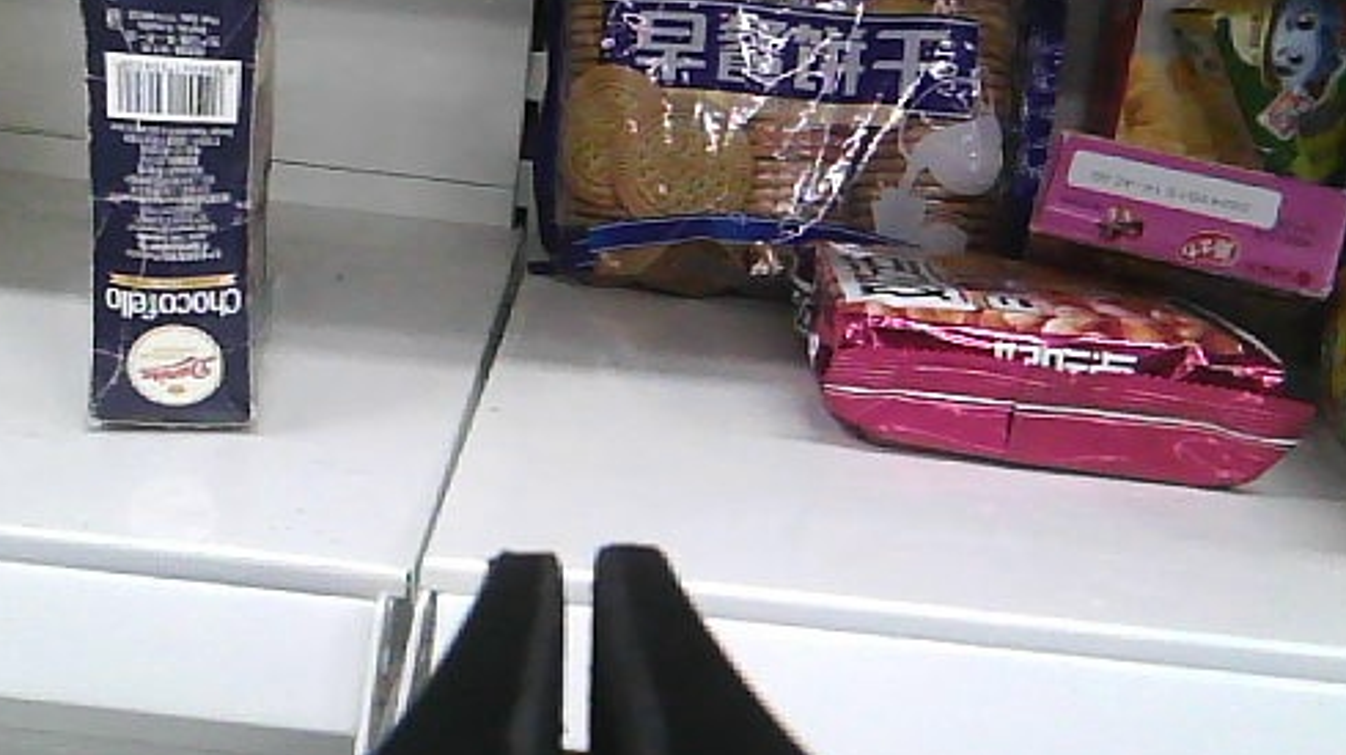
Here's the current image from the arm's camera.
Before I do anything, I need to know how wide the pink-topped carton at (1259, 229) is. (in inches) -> 1.2
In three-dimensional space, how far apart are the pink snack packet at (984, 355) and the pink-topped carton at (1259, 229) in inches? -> 4.4
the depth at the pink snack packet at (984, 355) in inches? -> 14.2
